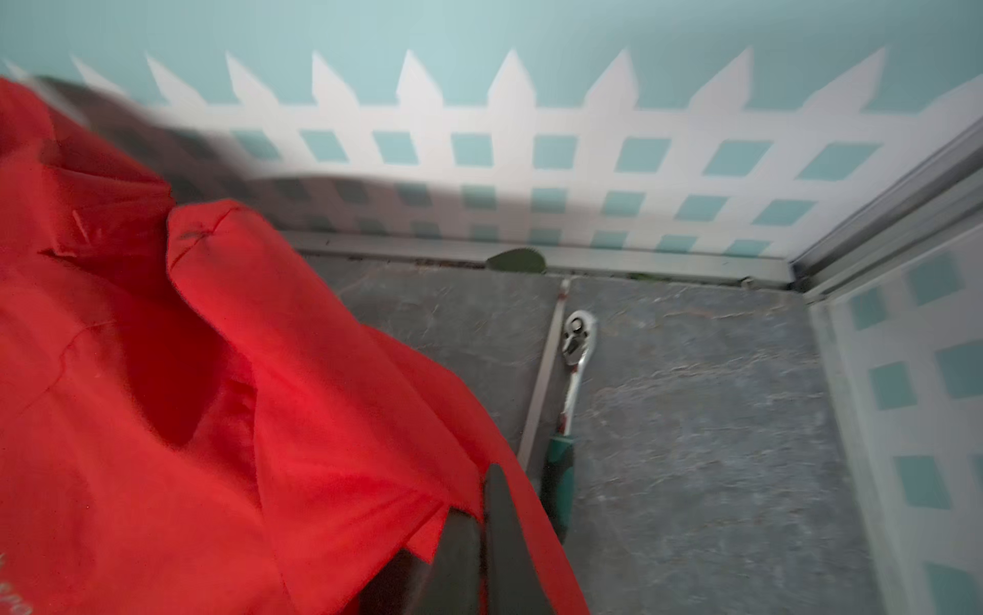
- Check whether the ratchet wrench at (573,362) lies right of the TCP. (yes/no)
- yes
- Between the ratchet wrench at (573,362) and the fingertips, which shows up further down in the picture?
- the fingertips
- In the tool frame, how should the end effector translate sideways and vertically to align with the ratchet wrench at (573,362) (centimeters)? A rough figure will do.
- right by 7cm; down by 7cm
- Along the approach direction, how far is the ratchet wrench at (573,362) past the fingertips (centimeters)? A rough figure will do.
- roughly 15cm
